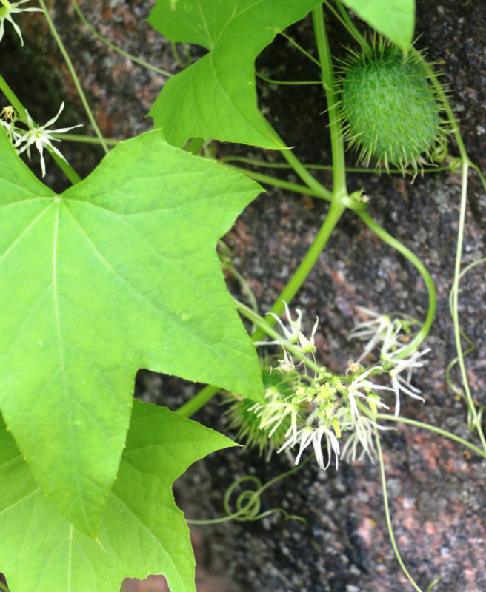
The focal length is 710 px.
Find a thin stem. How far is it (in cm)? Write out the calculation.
Position in the image: (328, 166)
Opposite edges: (219, 160), (448, 169)
Apparent span = √((448 − 219)² + (169 − 160)²) = 229 px
Actual span ≈ 8.1 cm
Distance = focal length × actual span ÷ apparent span = 710 × 8.1 ÷ 229 = 25.1 cm
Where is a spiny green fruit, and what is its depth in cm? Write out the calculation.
Position in the image: (390, 108)
Opposite edges: (368, 52), (415, 170)
Apparent span = √((415 − 368)² + (170 − 52)²) = 127 px
Actual span ≈ 3.7 cm
Distance = focal length × actual span ÷ apparent span = 710 × 3.7 ÷ 127 = 20.7 cm
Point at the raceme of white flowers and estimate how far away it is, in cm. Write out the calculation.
Position in the image: (335, 393)
Opposite edges: (269, 434), (417, 323)
Apparent span = √((417 − 269)² + (434 − 323)²) = 185 px
Actual span ≈ 5.7 cm
Distance = focal length × actual span ÷ apparent span = 710 × 5.7 ÷ 185 = 21.9 cm
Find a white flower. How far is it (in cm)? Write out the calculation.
Position in the image: (42, 138)
Opposite edges: (18, 153), (64, 107)
Apparent span = √((64 − 18)² + (153 − 107)²) = 65 px
Actual span ≈ 1.8 cm
Distance = focal length × actual span ÷ apparent span = 710 × 1.8 ÷ 65 = 19.7 cm
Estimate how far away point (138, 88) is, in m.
0.268
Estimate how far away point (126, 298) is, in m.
0.181
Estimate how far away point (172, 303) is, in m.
0.180
